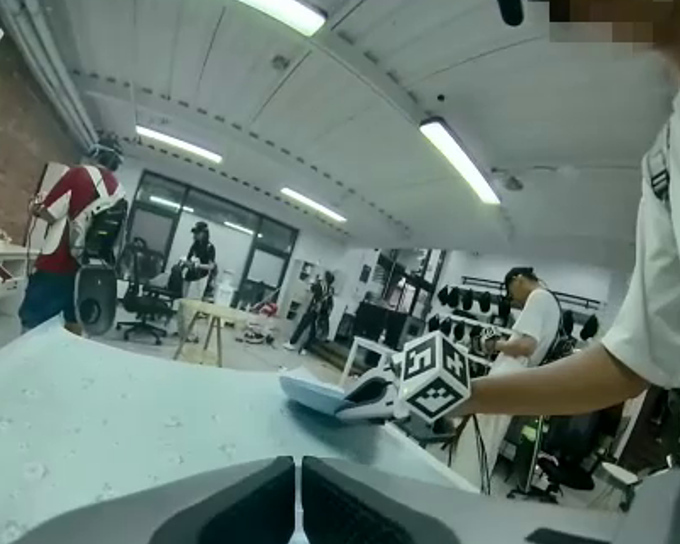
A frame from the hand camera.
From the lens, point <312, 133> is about 307 cm away.
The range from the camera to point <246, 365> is 303 cm.
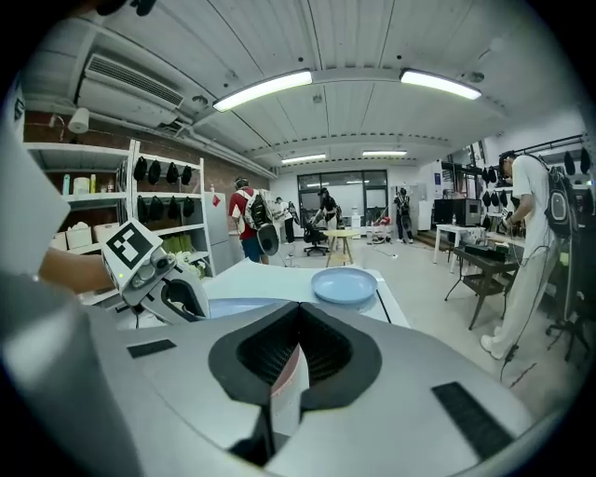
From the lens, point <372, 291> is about 43 cm away.
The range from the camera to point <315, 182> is 516 cm.
